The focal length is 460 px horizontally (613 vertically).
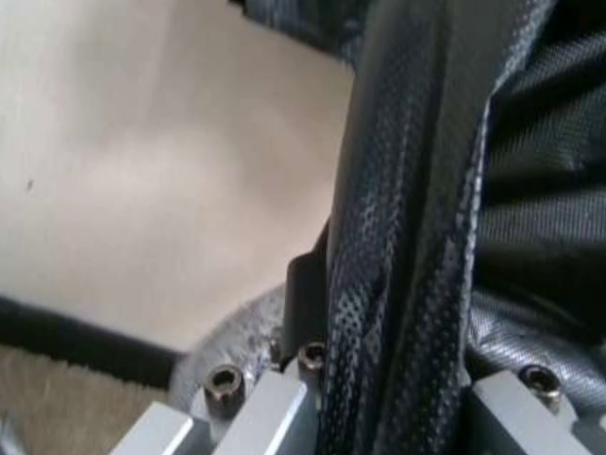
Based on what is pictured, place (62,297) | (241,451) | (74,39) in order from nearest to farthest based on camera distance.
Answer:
(241,451) → (74,39) → (62,297)

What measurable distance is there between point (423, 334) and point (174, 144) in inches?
12.05

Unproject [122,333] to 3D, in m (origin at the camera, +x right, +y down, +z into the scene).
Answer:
(-0.185, 0.082, 0.473)

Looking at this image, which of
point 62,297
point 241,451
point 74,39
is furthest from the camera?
point 62,297

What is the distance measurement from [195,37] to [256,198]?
118 millimetres

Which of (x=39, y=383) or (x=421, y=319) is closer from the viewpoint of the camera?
(x=421, y=319)

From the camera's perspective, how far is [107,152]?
0.357m

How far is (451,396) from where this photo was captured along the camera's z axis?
0.089 m

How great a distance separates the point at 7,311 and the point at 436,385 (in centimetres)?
46.3

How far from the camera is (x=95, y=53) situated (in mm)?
316

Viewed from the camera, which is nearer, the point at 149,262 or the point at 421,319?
the point at 421,319

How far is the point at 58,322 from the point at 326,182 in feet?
0.924

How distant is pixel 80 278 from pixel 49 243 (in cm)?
4.0

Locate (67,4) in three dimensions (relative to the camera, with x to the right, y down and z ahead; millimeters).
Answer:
(-151, -107, 296)

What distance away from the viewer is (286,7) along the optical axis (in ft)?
0.784

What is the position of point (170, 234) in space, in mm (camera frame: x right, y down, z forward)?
(-116, 5, 408)

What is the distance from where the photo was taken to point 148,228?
401 mm

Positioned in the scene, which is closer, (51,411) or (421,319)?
(421,319)

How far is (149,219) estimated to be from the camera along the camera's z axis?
1.300ft

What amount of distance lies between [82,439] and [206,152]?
0.873ft

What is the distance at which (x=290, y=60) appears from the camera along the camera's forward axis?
0.338m

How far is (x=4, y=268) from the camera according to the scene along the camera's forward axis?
405 mm

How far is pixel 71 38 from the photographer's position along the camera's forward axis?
0.308 m
